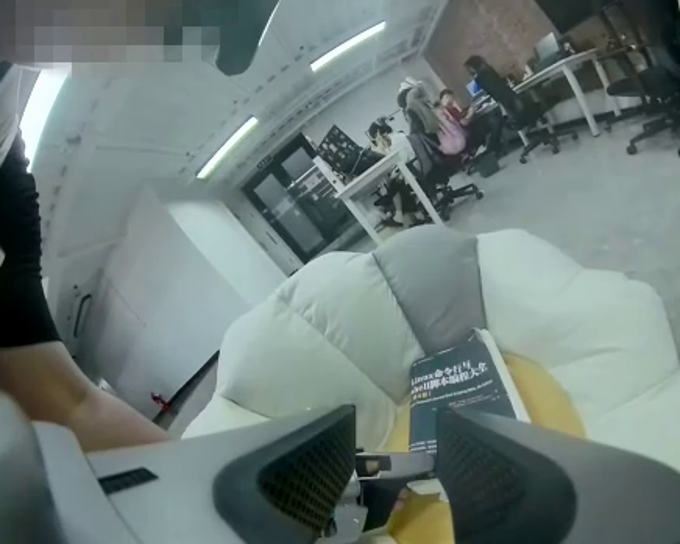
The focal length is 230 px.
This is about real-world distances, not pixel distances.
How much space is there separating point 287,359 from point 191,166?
4122 millimetres

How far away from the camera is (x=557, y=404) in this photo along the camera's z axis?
0.196 m

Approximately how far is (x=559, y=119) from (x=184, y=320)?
568.7 centimetres

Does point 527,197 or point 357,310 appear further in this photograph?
point 527,197

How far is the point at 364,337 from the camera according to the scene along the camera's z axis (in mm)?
450

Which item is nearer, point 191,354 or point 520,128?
point 520,128

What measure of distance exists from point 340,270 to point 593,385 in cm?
48.4

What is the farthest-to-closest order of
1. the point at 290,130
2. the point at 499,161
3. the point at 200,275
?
1. the point at 290,130
2. the point at 200,275
3. the point at 499,161

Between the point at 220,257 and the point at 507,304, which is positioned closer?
the point at 507,304

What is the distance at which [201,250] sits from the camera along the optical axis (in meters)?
3.061

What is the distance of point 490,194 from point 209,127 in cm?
360.3

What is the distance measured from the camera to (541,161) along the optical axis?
1.525m

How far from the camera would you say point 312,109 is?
404.6 centimetres

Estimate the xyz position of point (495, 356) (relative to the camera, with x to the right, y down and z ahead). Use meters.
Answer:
(0.249, 0.136, 0.311)

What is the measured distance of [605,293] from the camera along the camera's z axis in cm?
20.4

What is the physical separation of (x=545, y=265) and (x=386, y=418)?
1.371 ft

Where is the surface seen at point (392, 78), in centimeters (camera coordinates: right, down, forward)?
(80.7, -374.5, 383.1)

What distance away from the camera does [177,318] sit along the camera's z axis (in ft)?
10.856

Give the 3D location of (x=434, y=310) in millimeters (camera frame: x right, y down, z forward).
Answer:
(188, 78, 441)

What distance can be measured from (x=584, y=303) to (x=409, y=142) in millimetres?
1959

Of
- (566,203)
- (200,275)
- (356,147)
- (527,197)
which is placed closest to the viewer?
(566,203)

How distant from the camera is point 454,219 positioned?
182.2 cm

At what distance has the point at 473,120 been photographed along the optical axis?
2600 millimetres
